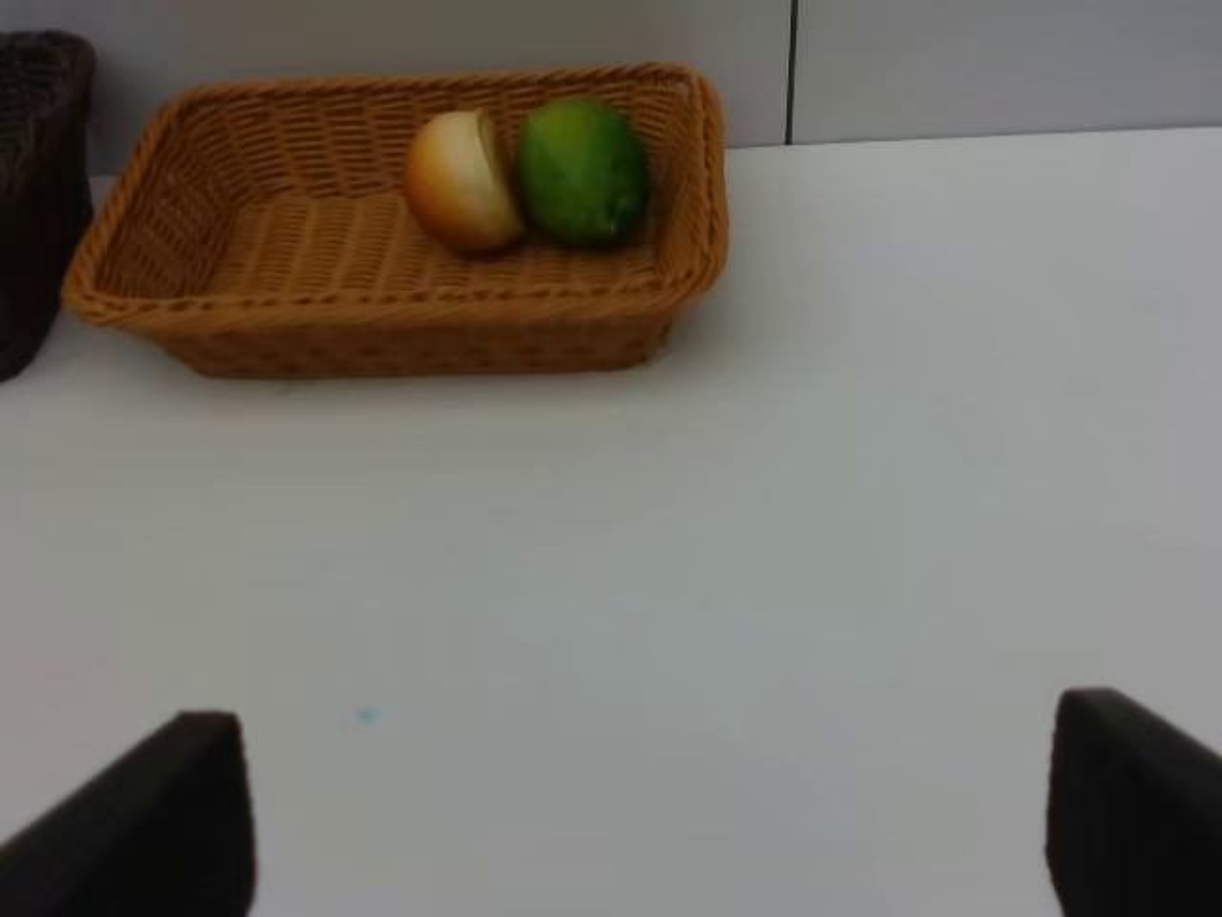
Q: narrower than 0.09 m, the green fruit at (583, 163)? Return a boolean.
A: true
Q: Please tell me how long the tan basket at (256, 243) is. Roughly is fine.
A: approximately 0.28 m
